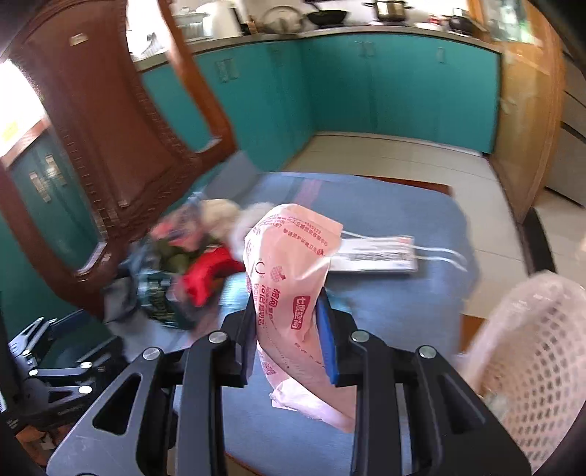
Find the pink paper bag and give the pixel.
(x=293, y=286)
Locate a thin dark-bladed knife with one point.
I'd need a view that shows the thin dark-bladed knife, and this one doesn't.
